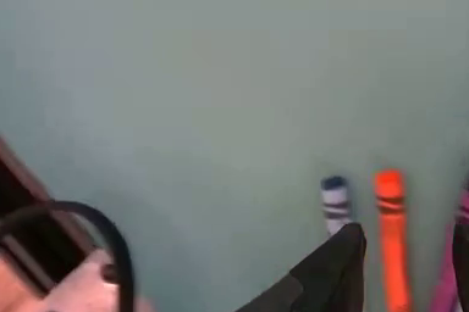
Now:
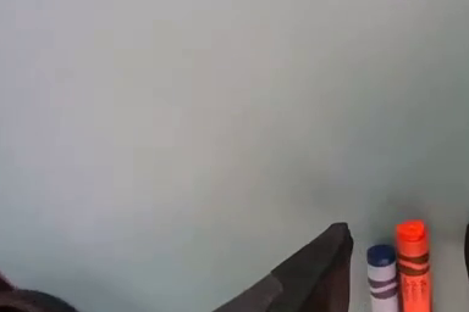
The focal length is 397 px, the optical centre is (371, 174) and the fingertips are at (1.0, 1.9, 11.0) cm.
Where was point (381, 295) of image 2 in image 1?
[336, 216]
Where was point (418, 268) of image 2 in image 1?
[393, 208]
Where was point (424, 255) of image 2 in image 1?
[399, 197]
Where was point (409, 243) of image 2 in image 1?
[385, 186]
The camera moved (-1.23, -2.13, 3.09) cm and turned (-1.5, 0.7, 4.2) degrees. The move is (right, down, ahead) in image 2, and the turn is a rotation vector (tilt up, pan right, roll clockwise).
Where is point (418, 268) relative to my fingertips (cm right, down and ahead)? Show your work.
Match in image 1: (393, 208)
Lens distortion: small
With the camera's turn undone = (393, 208) rotated by (1.5, -0.7, -4.2) degrees = (390, 196)
Disparity in y = 196 − 268 = -72 px
Pixels from centre = 196 − 174 = 22 px
Depth = (focal length × move down − pixels from centre × move ahead) ÷ disparity = (397 × (-2.13) − 22 × 3.09) ÷ (-72) = (-845.61 − 67.98) ÷ (-72) = -913.59 ÷ (-72) = 12.7 cm
Right of the camera = (x − centre x) × depth ÷ focal length = (418 − 371) × 12.7 ÷ 397 = 1.5 cm
Down from the camera = (y − centre y) × depth ÷ focal length = (268 − 174) × 12.7 ÷ 397 = 3.0 cm
Offset = (right, down, depth) − fingertips = (1.5, 3.0, 12.7) − (1.0, 1.9, 11.0) = (0.5, 1.1, 1.7) cm
Would closing now pinch that exact spot? maybe
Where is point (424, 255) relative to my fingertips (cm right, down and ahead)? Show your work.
Match in image 1: (399, 197)
Lens distortion: small
With the camera's turn undone = (399, 197) rotated by (1.5, -0.7, -4.2) degrees = (395, 185)
Disparity in y = 185 − 255 = -70 px
Pixels from centre = 185 − 174 = 11 px
Depth = (focal length × move down − pixels from centre × move ahead) ÷ disparity = (397 × (-2.13) − 11 × 3.09) ÷ (-70) = (-845.61 − 33.99) ÷ (-70) = -879.6 ÷ (-70) = 12.6 cm
Right of the camera = (x − centre x) × depth ÷ focal length = (424 − 371) × 12.6 ÷ 397 = 1.7 cm
Down from the camera = (y − centre y) × depth ÷ focal length = (255 − 174) × 12.6 ÷ 397 = 2.6 cm
Offset = (right, down, depth) − fingertips = (1.7, 2.6, 12.6) − (1.0, 1.9, 11.0) = (0.7, 0.7, 1.6) cm
Would closing now pinch that exact spot? maybe
